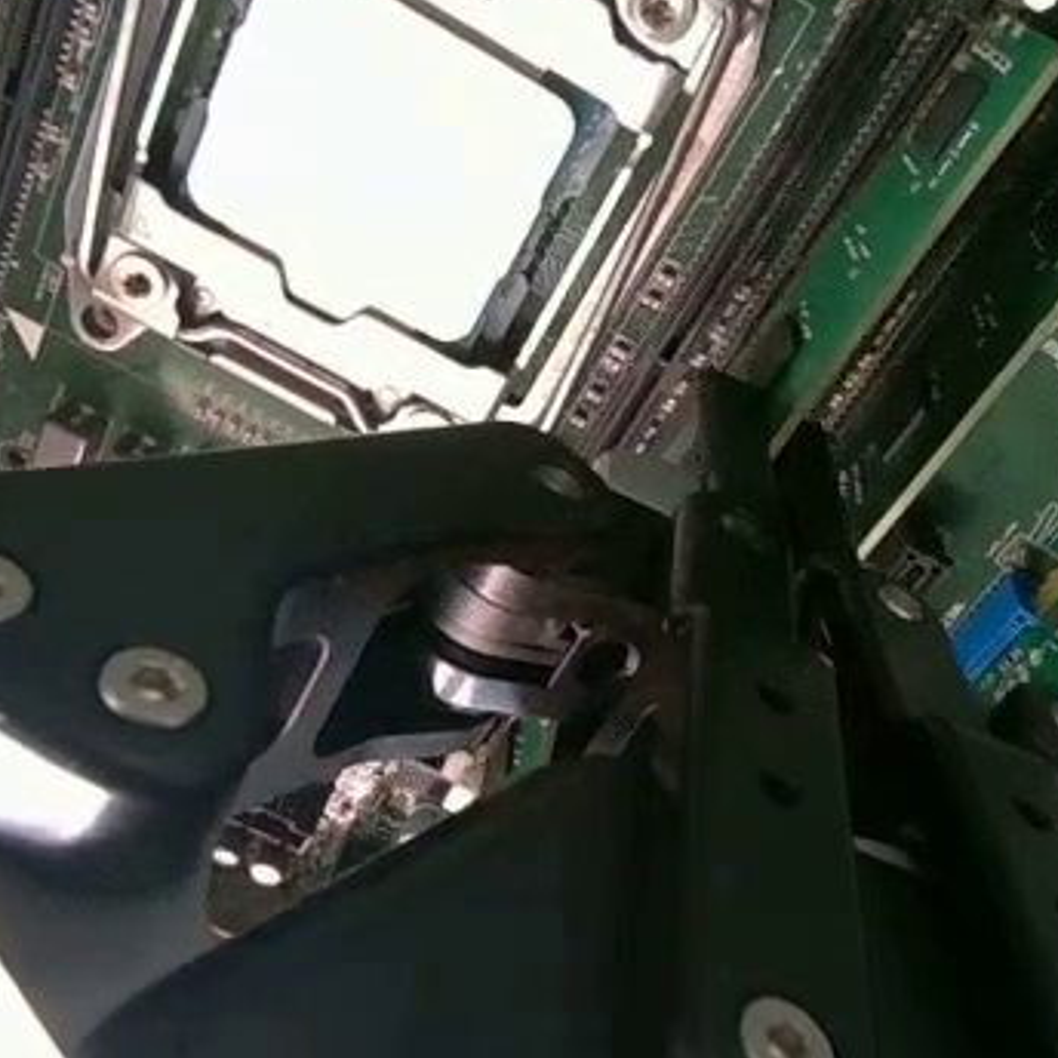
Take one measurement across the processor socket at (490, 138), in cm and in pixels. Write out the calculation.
Actual size ≈ 7.3 cm
Edge pixels: (145, 34), (684, 197)
Size in pixels = √((684 − 145)² + (197 − 34)²) = 563 px
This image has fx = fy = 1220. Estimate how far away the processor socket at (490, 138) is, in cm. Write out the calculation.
Distance = focal length × actual size ÷ size in pixels = 1220 × 7.3 ÷ 563 = 15.8 cm
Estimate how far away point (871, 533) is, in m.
0.154
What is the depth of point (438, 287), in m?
0.168
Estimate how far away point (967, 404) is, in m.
0.145
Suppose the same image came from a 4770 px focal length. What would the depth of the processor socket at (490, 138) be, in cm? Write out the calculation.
Distance = focal length × actual size ÷ size in pixels = 4770 × 7.3 ÷ 563 = 61.8 cm
